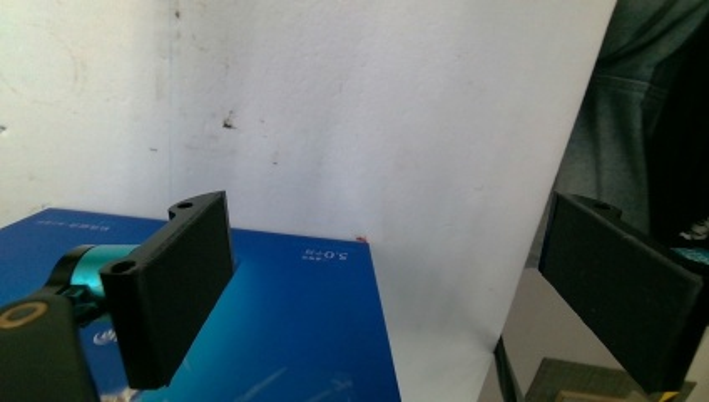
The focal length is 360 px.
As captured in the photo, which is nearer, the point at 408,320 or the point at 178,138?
the point at 178,138

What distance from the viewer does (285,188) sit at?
28.7 cm

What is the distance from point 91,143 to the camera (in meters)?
0.265

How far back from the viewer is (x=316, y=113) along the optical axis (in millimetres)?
268

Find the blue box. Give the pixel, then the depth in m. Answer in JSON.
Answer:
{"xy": [293, 327], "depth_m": 0.191}

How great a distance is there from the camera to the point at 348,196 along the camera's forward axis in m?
0.293

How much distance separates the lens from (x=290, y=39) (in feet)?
0.818

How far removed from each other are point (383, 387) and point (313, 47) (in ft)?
0.704

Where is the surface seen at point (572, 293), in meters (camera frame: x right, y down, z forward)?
(0.055, 0.023, 0.092)

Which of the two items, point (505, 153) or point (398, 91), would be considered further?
point (505, 153)

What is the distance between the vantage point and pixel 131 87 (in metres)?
0.253

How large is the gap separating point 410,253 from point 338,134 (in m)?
0.120

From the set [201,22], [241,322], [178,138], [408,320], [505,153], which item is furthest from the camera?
[408,320]

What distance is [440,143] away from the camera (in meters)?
0.282

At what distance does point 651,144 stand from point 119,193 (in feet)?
1.715

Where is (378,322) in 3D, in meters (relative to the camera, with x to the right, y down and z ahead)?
(0.014, 0.069, 0.206)

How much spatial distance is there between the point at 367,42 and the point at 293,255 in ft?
0.524

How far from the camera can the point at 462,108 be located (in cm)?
27.4
